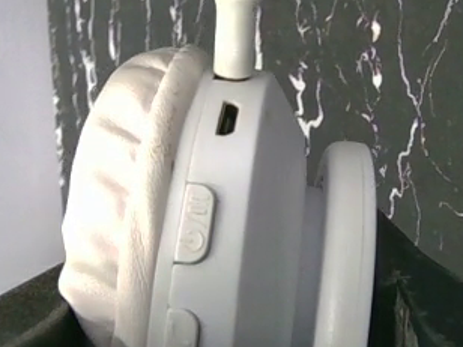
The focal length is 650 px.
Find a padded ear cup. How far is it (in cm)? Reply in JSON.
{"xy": [125, 153], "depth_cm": 9.1}
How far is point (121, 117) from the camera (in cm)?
9.4
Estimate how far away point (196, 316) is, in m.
0.083
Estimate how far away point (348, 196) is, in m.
0.099
